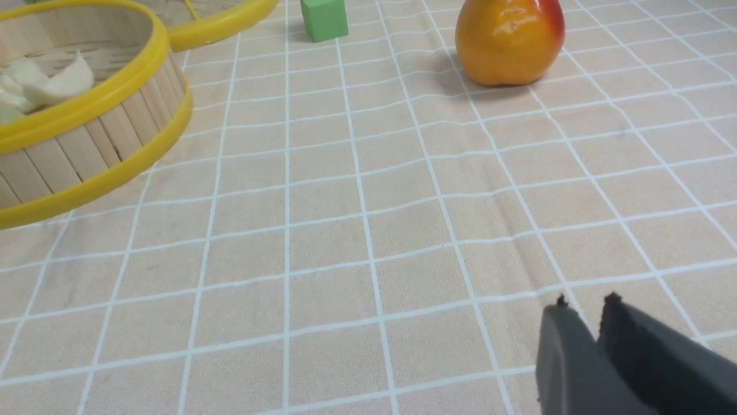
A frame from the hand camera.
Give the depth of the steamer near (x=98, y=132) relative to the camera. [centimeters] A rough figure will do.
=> 34 centimeters, roughly.
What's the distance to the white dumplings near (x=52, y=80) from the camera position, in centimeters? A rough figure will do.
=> Maybe 38 centimeters.
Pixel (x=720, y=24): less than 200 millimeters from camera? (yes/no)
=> No
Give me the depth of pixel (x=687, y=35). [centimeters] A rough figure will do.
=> Its depth is about 44 centimeters.
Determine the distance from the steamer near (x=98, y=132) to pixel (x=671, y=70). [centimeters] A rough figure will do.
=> Just about 41 centimeters.
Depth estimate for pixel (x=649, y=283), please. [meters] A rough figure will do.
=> The camera is 0.26 meters from pixel (x=649, y=283).
